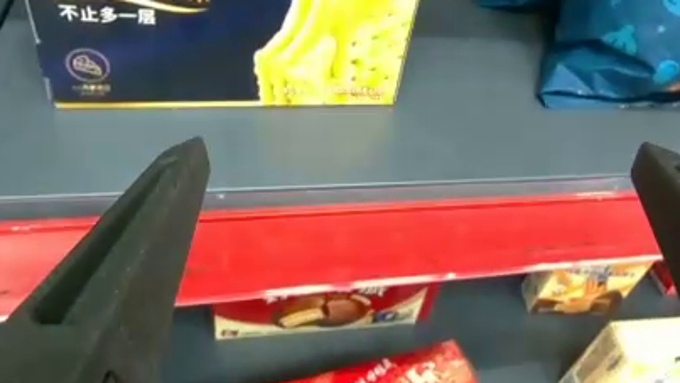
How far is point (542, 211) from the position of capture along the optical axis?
268 millimetres

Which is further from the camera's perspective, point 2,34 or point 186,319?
point 186,319

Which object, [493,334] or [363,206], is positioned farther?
[493,334]

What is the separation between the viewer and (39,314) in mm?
78

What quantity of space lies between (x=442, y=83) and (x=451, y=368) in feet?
1.074

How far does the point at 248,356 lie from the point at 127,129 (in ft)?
1.465

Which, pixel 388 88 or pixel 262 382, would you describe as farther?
pixel 262 382

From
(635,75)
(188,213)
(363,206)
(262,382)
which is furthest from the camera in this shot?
(262,382)

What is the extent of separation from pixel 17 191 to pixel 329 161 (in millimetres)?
127

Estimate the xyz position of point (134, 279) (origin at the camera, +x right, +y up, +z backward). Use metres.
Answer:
(-0.031, -0.013, -0.086)

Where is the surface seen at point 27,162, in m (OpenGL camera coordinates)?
(-0.128, 0.012, -0.236)

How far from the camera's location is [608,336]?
0.595m

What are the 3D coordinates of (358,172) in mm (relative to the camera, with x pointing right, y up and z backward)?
(9, 9, -256)

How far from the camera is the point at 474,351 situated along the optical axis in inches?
27.02

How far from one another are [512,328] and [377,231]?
0.536 meters

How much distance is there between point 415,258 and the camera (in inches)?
10.42

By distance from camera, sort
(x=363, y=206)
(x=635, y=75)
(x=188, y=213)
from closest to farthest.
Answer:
(x=188, y=213) < (x=363, y=206) < (x=635, y=75)

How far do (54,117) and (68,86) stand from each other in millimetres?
15

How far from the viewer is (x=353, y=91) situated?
11.27 inches

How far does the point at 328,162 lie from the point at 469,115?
0.309 ft

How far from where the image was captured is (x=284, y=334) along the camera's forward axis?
2.191ft

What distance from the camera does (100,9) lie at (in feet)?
0.761

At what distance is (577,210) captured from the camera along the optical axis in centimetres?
27.2
